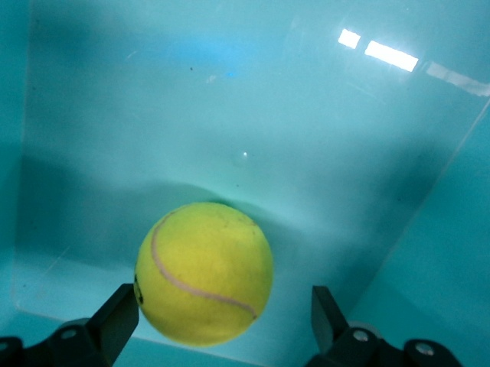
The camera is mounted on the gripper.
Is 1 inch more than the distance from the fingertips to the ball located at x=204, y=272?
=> no
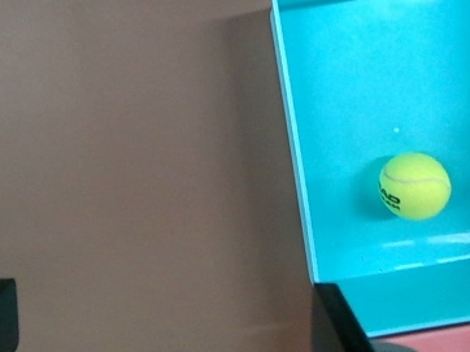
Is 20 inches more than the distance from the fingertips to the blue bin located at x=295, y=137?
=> yes
